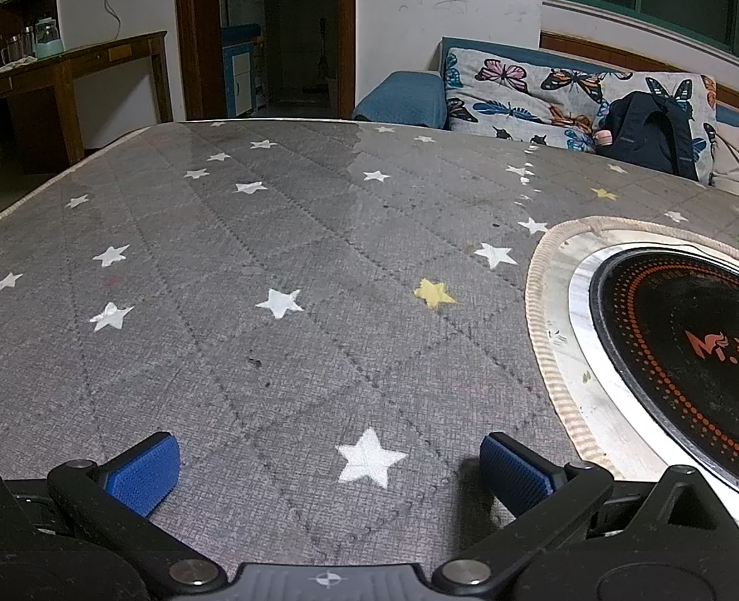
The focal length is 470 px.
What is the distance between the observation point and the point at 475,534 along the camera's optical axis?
4.86 inches

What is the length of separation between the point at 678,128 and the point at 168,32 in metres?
2.104

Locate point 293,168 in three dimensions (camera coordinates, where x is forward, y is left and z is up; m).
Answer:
(0.364, 0.061, 0.108)

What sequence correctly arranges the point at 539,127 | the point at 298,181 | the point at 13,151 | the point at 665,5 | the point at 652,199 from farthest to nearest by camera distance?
the point at 13,151
the point at 665,5
the point at 539,127
the point at 652,199
the point at 298,181

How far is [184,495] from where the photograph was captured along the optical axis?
0.127m

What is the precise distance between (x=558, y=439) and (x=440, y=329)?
72mm

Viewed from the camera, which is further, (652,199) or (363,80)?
(363,80)

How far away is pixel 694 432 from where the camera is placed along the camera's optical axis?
0.523ft

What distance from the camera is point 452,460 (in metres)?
0.146

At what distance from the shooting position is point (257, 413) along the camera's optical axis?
15.8 cm

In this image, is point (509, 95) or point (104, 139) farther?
point (104, 139)

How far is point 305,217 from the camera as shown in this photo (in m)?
0.289

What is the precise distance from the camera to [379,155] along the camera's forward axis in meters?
0.396

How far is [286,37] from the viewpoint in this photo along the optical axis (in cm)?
325.2

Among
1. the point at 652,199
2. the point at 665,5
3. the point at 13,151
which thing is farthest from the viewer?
the point at 13,151

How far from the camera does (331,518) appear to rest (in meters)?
0.126

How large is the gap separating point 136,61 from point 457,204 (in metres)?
2.164

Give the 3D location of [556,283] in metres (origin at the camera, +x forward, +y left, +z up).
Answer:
(0.244, -0.104, 0.010)

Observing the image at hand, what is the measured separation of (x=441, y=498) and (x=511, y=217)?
0.730 feet

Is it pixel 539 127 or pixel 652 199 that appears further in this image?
pixel 539 127

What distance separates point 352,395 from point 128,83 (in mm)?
2340

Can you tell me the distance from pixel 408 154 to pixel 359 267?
202 mm

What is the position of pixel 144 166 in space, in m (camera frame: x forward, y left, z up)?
(0.377, 0.202, 0.125)
